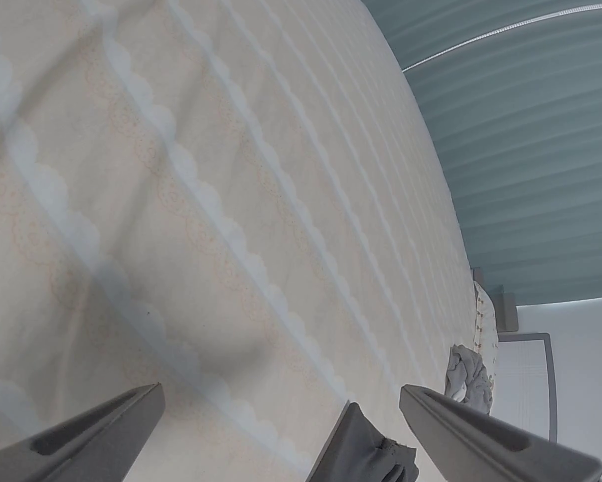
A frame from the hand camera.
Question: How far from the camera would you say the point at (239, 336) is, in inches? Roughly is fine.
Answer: 6 inches, roughly.

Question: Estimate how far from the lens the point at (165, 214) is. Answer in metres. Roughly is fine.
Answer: About 0.13 metres from the camera.

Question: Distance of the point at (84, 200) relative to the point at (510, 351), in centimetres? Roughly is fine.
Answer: Just about 192 centimetres.

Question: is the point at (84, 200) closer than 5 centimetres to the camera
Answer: no

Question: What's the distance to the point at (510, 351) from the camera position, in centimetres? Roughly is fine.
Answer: I'd say 124 centimetres.

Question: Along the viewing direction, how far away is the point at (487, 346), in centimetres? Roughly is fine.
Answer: It's 100 centimetres away.

